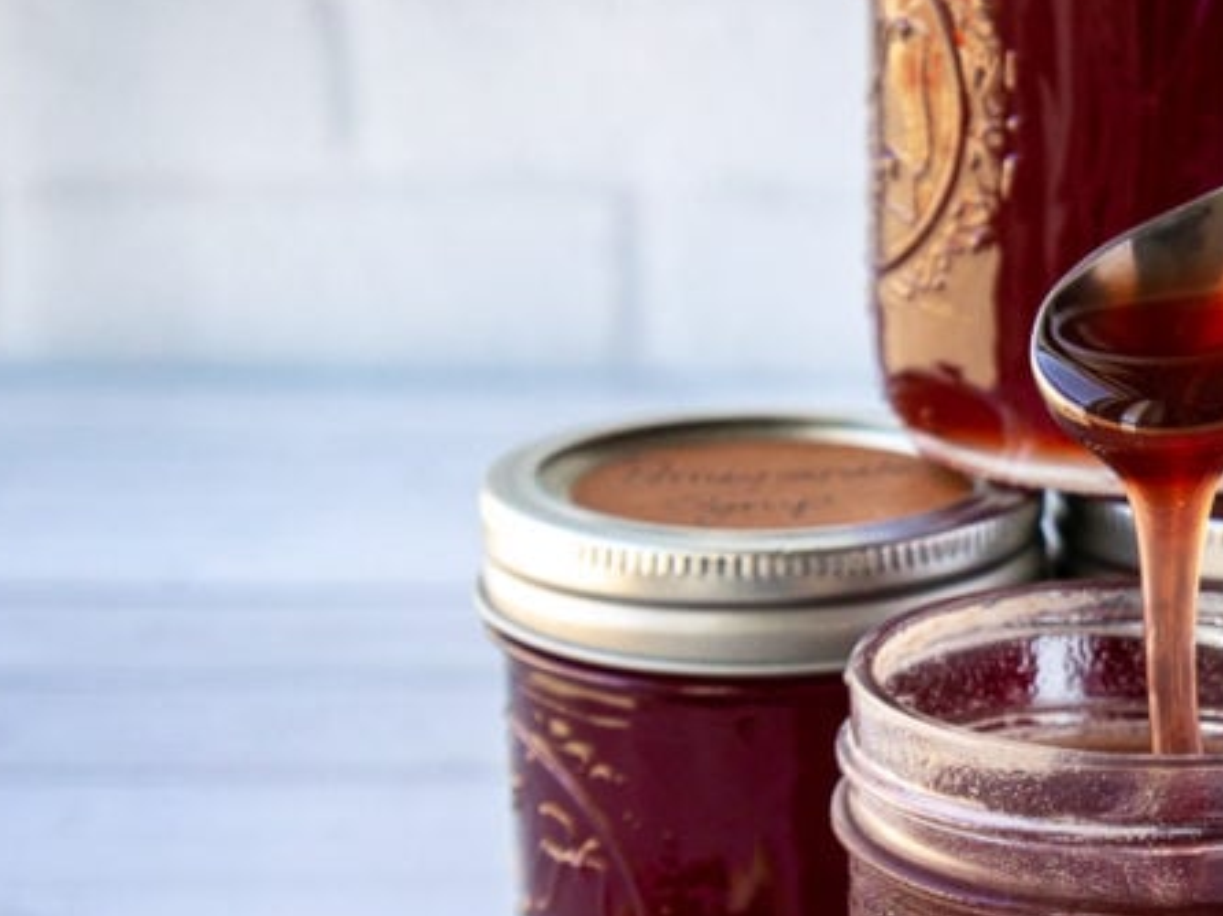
The gold jar lid at (736, 541): how long? Reply in plain English. -> Maybe 7.0 centimeters.
